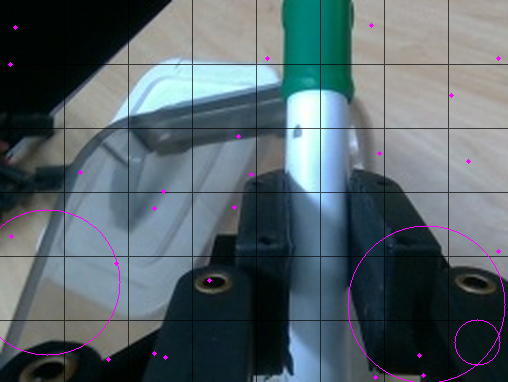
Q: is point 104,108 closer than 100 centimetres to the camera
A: yes
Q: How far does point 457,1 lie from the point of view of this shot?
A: roughly 37.9 centimetres
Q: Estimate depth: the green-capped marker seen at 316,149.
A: roughly 10.2 centimetres
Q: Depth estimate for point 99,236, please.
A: roughly 39.4 centimetres
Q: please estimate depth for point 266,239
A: roughly 8.0 centimetres
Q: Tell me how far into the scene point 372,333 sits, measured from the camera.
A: roughly 8.2 centimetres
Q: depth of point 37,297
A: roughly 22.7 centimetres
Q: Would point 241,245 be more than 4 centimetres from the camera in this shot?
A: yes
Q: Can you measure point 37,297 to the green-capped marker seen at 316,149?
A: roughly 18.1 centimetres
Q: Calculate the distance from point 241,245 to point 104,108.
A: roughly 45.8 centimetres
